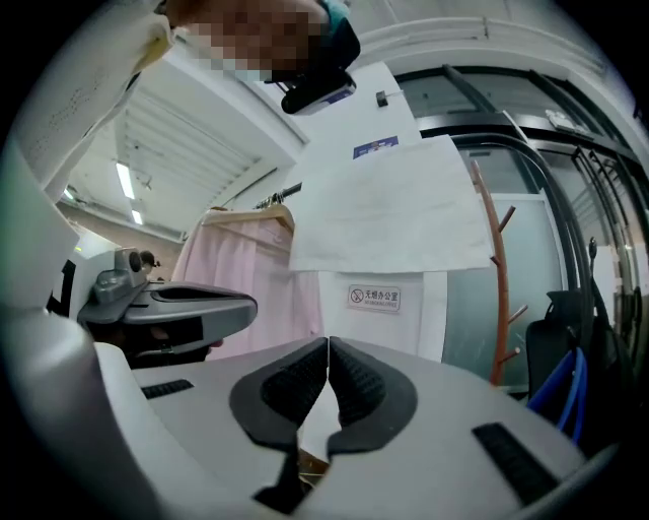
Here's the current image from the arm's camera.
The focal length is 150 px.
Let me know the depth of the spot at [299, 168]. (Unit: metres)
about 1.171 metres
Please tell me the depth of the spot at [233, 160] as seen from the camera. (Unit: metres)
about 1.457 metres
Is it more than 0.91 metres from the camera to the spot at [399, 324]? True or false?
false
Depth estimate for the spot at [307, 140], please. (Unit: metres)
about 1.266 metres
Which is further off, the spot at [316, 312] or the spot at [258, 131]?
the spot at [258, 131]
